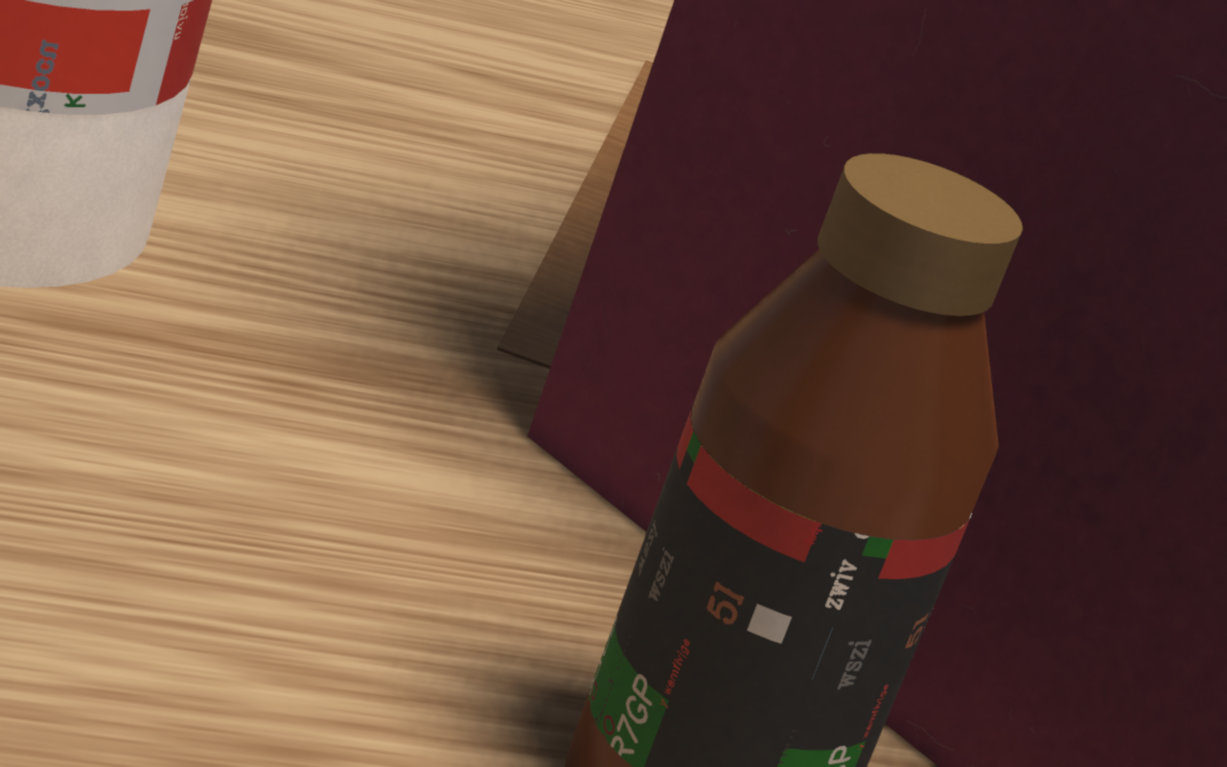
How far do you reckon the bottle at x=815, y=492 is from the spot at pixel x=1169, y=198?
1. 2 cm
2. 1 cm
3. 5 cm
4. 9 cm
4. 9 cm
Guess how far the bottle at x=815, y=492 is from the lens.
1. 24 cm
2. 48 cm
3. 96 cm
4. 12 cm
2. 48 cm
whether the spot at pixel x=697, y=201 is farther from the viewer than the spot at pixel x=745, y=477
1. No
2. Yes
2. Yes
Compute the depth of the spot at pixel x=814, y=44 in camera coordinates.
1. 57 cm
2. 230 cm
3. 462 cm
4. 115 cm
1. 57 cm
So how far away from us is the spot at pixel x=1169, y=198 in this picture?
1. 111 cm
2. 25 cm
3. 52 cm
3. 52 cm
Need depth of the spot at pixel x=599, y=608 from the camera.
1. 59 cm
2. 27 cm
1. 59 cm
distance from camera to the spot at pixel x=149, y=543?
1. 16 cm
2. 56 cm
3. 30 cm
2. 56 cm
Estimate the real-world distance between the spot at pixel x=149, y=543 and the spot at pixel x=697, y=201.
1. 6 cm
2. 13 cm
2. 13 cm
